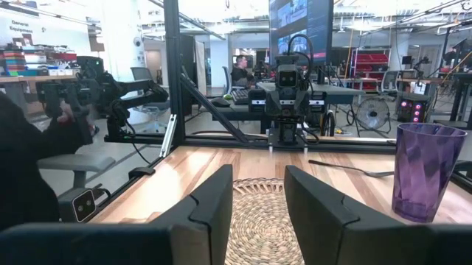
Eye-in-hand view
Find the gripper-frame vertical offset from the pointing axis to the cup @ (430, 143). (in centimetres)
down 8.1 cm
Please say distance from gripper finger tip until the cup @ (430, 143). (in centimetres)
37.2 cm
